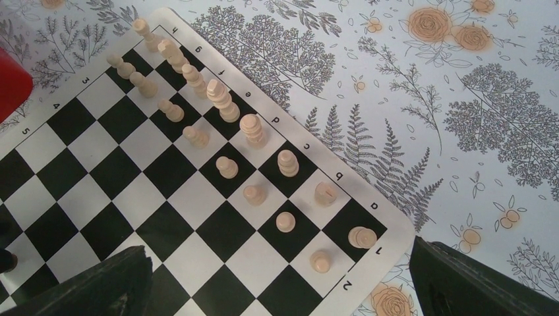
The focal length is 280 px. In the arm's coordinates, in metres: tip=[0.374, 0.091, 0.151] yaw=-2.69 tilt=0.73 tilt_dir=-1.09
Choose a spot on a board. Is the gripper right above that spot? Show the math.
Board: at (111, 187)
Where the gripper would land: (294, 251)
Error right in the image: about -0.163 m
Error up in the image: about 0.055 m
Image right, in the arm's axes = (cos(yaw), sin(yaw)) = (cos(-2.69), sin(-2.69)) = (-0.900, -0.436)
Image up, in the arm's axes = (-sin(yaw), cos(yaw)) = (0.436, -0.900)
Move = error right * image right + error up * image up = -0.163 * (-0.900, -0.436) + 0.055 * (0.436, -0.900) = (0.171, 0.022) m
Goal = tip + move = (0.374, 0.091) + (0.171, 0.022) = (0.545, 0.113) m
Distance to move = sqrt(0.171^2 + 0.022^2) = 0.172 m
Lined up (within 0.02 m)? 0.172 >= 0.02, so no
